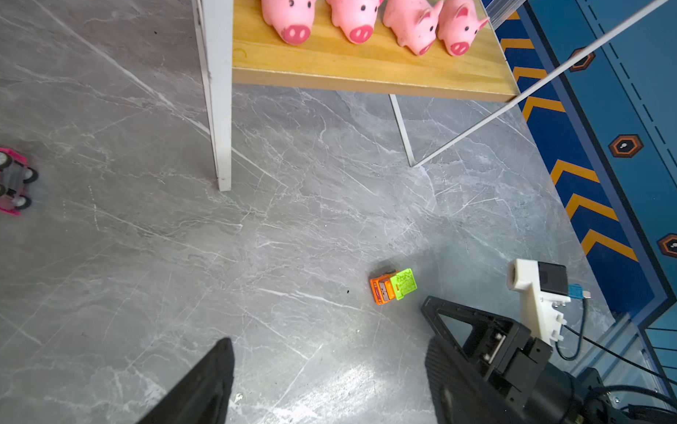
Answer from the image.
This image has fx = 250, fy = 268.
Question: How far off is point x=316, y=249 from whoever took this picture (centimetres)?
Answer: About 29.6 centimetres from the camera.

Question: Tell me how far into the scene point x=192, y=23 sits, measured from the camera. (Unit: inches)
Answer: 12.0 inches or so.

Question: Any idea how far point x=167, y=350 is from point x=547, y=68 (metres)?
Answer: I get 0.870 metres.

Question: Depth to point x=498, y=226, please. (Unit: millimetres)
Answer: Roughly 449 millimetres.

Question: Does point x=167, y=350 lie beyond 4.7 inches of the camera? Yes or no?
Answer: yes

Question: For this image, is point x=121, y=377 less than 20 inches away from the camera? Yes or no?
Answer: yes

